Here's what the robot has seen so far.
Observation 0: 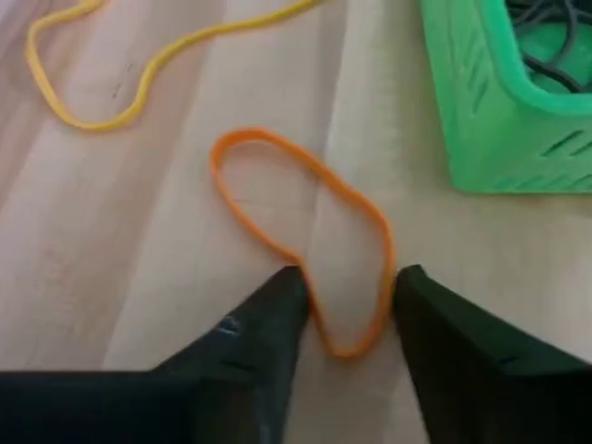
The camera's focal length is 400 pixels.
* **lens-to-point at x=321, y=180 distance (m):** 0.12
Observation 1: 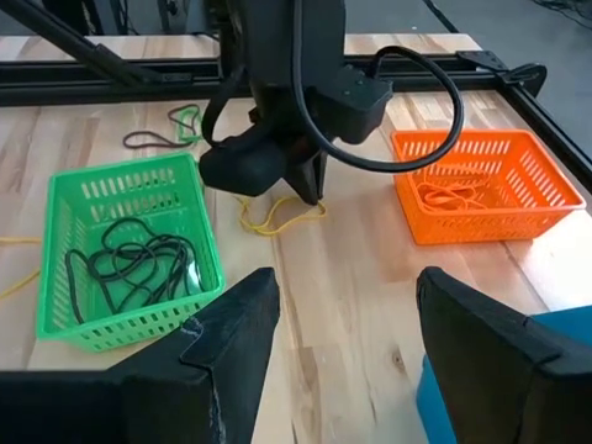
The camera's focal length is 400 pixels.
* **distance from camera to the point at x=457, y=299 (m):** 0.08
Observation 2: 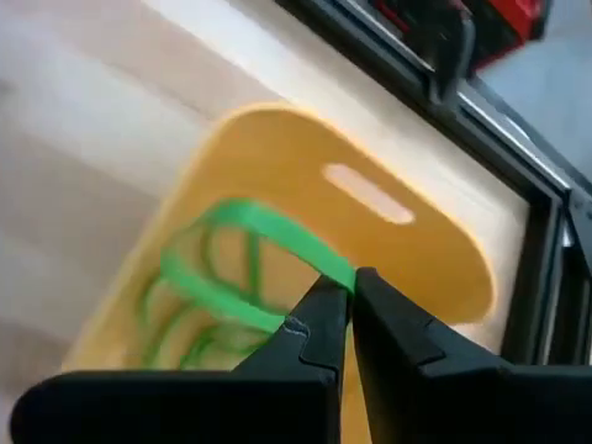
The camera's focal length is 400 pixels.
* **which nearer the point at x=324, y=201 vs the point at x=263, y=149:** point at x=263, y=149
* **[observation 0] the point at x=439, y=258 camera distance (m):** 0.11
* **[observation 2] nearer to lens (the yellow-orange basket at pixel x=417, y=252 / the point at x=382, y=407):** point at x=382, y=407
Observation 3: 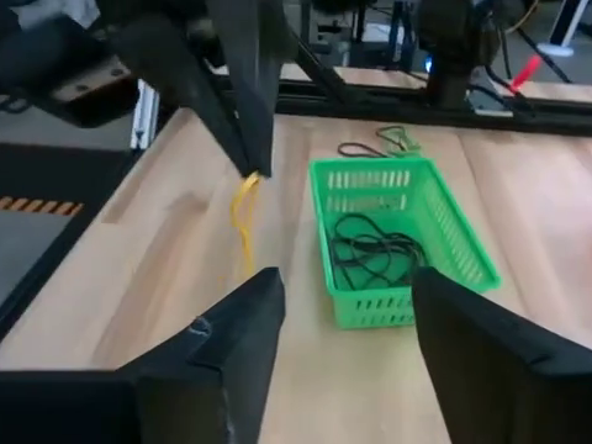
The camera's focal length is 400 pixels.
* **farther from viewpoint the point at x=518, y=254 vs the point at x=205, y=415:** point at x=518, y=254
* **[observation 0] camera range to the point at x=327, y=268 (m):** 0.11
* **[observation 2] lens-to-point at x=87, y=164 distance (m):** 0.19
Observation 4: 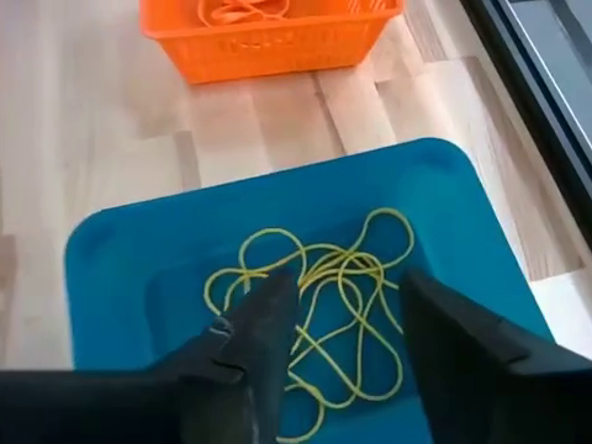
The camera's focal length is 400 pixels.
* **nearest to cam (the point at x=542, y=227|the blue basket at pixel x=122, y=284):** blue basket at pixel x=122, y=284
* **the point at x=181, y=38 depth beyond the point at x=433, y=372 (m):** 0.15
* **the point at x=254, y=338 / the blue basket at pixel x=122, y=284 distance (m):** 0.16
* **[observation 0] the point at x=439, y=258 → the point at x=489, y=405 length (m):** 0.05
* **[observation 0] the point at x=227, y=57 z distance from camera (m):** 0.14
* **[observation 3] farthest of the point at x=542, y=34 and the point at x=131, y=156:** point at x=542, y=34
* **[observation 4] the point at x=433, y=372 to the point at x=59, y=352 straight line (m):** 0.21
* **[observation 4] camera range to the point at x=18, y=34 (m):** 0.29
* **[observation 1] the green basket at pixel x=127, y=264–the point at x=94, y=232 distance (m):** 0.05
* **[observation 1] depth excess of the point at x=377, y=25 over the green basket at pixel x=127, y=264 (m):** 2.40
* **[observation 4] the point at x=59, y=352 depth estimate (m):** 0.22
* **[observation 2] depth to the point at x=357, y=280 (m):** 0.10
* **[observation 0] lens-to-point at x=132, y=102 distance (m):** 0.13
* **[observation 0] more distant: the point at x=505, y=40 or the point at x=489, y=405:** point at x=505, y=40
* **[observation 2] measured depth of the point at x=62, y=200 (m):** 0.18
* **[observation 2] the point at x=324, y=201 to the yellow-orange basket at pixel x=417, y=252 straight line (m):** 0.05
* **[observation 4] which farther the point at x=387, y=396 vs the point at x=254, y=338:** point at x=387, y=396
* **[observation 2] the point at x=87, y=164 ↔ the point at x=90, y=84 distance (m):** 0.04
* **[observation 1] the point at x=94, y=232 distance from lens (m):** 0.36
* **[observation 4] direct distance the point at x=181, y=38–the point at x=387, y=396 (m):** 0.23
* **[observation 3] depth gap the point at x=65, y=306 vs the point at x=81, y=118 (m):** 0.08
